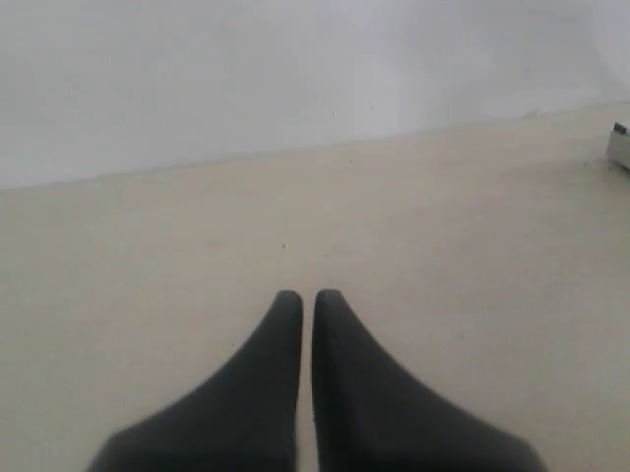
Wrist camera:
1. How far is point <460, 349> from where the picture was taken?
33.9 centimeters.
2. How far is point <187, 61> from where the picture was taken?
57.5 centimeters.
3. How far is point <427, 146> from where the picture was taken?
63.1 centimeters.
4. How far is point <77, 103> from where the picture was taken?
59.2 centimeters.
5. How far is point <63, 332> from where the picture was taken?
40.3 centimeters.
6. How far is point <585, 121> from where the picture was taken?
63.8 centimeters.
